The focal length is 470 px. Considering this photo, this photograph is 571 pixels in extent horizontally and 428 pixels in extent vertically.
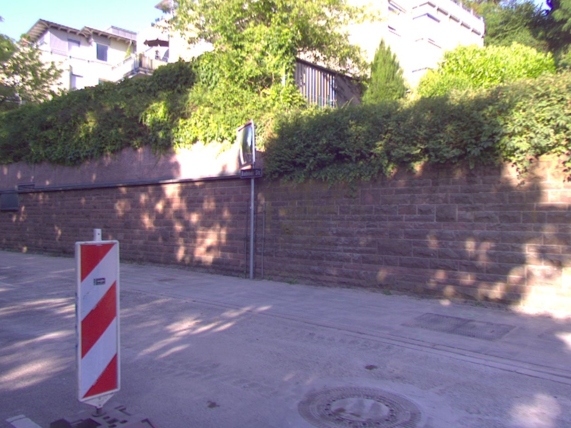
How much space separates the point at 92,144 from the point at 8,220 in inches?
227

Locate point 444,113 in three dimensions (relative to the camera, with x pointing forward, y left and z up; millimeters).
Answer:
(7662, -2647, 1615)

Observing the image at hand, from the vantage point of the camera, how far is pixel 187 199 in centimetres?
1220

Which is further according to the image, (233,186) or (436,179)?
(233,186)

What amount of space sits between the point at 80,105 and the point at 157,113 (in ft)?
16.1

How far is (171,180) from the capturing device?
13.6 m

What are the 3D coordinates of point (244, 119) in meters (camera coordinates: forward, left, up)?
(11.79, 1.04, 2.34)

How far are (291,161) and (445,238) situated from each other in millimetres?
3622

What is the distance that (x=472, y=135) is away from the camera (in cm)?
742

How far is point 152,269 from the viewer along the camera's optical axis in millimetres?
12727

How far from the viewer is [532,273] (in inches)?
266

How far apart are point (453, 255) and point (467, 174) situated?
51.1 inches

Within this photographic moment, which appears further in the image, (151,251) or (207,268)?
(151,251)

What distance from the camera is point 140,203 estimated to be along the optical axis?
13.6m

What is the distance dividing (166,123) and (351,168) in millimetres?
7013

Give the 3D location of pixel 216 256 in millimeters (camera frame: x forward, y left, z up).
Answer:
(11384, 1668, -992)

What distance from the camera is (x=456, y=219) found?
7554mm

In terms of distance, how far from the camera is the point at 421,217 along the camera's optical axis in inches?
313

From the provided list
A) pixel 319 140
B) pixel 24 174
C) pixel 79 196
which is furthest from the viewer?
pixel 24 174

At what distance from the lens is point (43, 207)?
17.3m

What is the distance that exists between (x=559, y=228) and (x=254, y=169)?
6.91 metres

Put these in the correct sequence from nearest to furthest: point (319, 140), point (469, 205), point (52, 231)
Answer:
point (469, 205), point (319, 140), point (52, 231)

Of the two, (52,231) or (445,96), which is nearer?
(445,96)
